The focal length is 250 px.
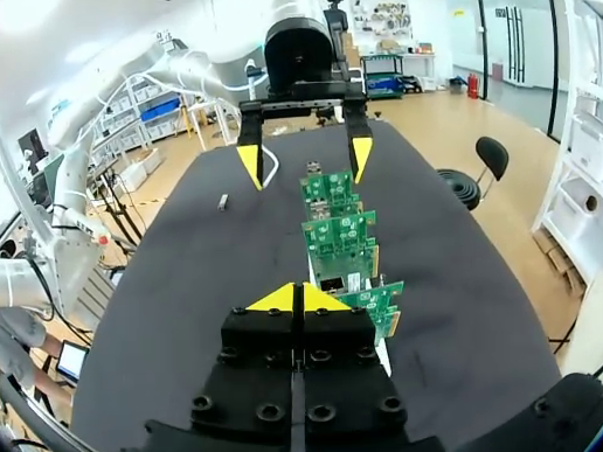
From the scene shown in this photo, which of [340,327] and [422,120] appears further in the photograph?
[422,120]

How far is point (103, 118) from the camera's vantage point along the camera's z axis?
8.540ft

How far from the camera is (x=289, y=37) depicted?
176mm

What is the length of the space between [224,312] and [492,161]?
1.138 m

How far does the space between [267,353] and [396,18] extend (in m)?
4.803

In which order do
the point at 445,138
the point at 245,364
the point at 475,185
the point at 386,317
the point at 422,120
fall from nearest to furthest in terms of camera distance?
1. the point at 245,364
2. the point at 386,317
3. the point at 475,185
4. the point at 445,138
5. the point at 422,120

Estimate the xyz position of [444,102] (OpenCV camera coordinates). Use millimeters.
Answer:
(2175, -1819, 2934)

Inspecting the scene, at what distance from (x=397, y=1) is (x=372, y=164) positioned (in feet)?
14.555

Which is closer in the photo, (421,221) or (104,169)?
(421,221)

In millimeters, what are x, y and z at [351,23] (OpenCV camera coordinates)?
(807, -3305, 3003)

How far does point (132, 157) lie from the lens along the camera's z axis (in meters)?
3.466

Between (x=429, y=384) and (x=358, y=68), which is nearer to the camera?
(x=429, y=384)

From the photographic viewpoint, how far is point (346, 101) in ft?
0.734

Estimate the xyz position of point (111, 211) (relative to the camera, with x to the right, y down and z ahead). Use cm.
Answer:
(-134.8, -5.3, 137.5)

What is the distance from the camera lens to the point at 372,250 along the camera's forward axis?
232mm

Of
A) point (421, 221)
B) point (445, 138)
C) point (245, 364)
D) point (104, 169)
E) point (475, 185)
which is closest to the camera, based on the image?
point (245, 364)

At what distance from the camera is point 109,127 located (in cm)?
375.0

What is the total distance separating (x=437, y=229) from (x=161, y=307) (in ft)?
1.513

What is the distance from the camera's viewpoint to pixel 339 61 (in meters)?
2.046

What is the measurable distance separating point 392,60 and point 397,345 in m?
4.462

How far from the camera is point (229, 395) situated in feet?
0.176

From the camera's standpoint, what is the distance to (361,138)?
0.210 metres

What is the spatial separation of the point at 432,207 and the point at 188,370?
458mm
